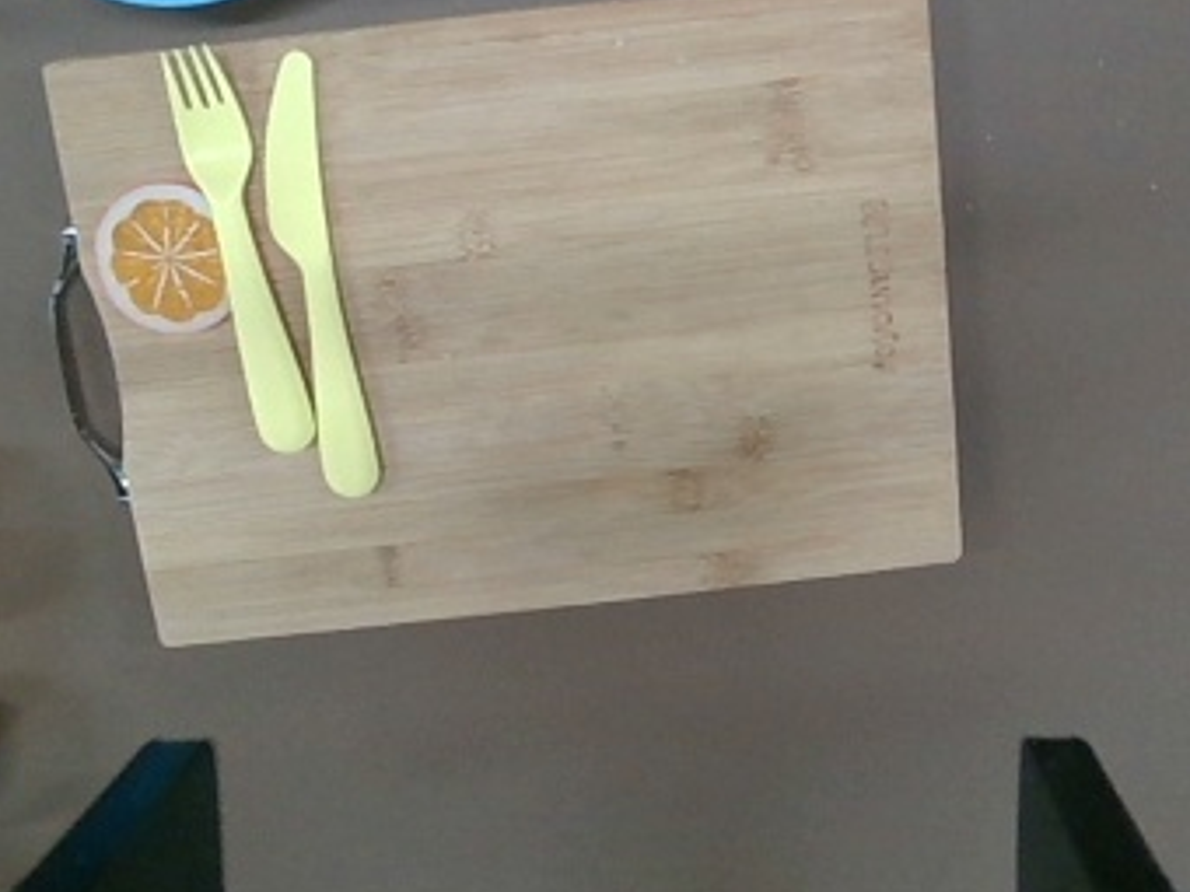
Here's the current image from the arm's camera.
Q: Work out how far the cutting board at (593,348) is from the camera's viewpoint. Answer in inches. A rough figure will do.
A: It's about 21 inches away.
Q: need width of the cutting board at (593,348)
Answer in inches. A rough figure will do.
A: Probably around 13 inches.
